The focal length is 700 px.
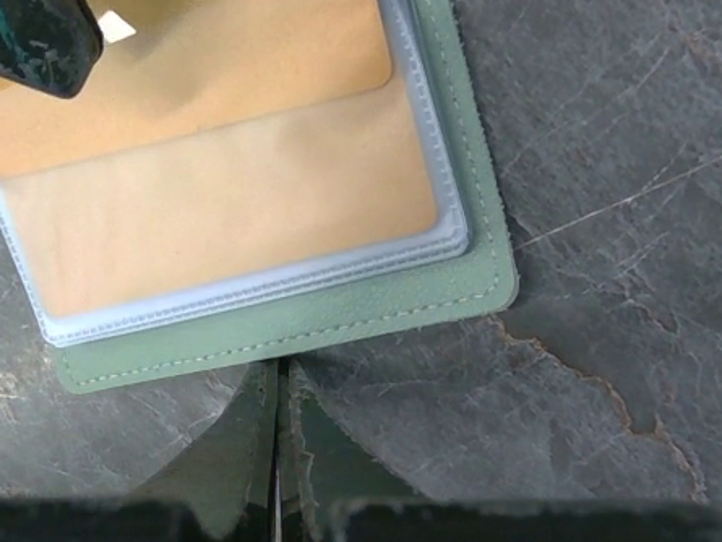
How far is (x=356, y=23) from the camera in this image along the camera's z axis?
4.64 inches

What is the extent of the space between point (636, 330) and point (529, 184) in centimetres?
3.4

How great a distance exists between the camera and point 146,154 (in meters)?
0.130

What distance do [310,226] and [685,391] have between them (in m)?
0.077

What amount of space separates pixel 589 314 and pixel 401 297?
3.5cm

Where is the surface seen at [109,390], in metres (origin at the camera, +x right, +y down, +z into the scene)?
(-0.061, 0.029, 0.162)

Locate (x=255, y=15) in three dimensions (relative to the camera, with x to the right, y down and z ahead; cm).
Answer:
(-1.8, -4.3, 11.7)

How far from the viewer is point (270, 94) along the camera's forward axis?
0.123 metres

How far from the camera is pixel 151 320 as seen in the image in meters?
0.144

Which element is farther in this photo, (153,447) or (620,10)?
(153,447)

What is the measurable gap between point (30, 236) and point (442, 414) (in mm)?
94

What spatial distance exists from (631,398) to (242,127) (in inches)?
3.53

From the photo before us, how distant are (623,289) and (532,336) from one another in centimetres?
1.8

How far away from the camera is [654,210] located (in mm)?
128

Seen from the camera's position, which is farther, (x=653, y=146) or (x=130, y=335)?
(x=130, y=335)

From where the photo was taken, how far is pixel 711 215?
127 millimetres

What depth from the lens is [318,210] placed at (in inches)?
5.13

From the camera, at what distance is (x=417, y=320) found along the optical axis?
5.53 inches

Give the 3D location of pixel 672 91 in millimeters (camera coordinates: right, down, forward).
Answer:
(51, -29, 122)

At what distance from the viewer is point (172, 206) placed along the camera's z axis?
13.3 cm

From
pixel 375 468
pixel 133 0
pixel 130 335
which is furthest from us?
pixel 130 335

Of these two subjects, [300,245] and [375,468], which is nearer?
[375,468]

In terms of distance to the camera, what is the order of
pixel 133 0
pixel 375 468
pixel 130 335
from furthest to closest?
pixel 130 335
pixel 133 0
pixel 375 468
